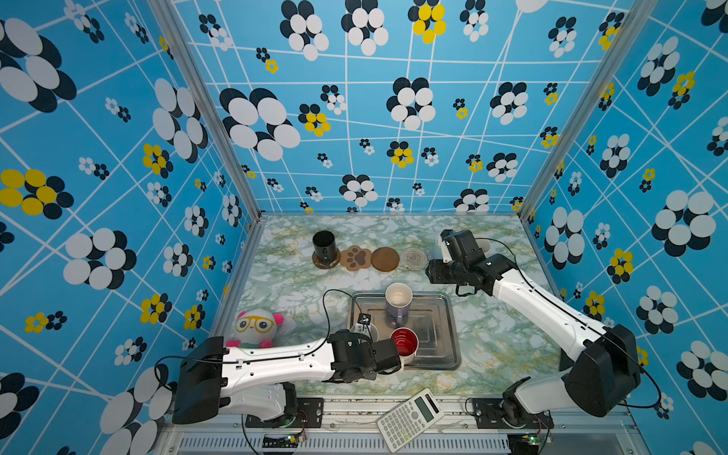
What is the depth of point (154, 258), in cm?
70.6
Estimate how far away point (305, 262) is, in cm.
107.7
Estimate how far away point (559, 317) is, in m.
0.470
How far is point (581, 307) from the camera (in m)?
0.926
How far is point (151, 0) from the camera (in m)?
0.675
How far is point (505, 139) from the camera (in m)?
0.995
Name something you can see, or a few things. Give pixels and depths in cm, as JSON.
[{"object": "brown wooden round coaster", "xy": [385, 259], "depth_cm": 107.9}, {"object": "white scientific calculator", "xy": [402, 425], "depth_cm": 72.3}, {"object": "lavender ceramic mug", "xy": [399, 295], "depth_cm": 92.7}]
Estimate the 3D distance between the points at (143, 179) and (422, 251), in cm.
87.9
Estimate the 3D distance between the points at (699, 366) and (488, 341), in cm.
44.1
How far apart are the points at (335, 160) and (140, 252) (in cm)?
66.9
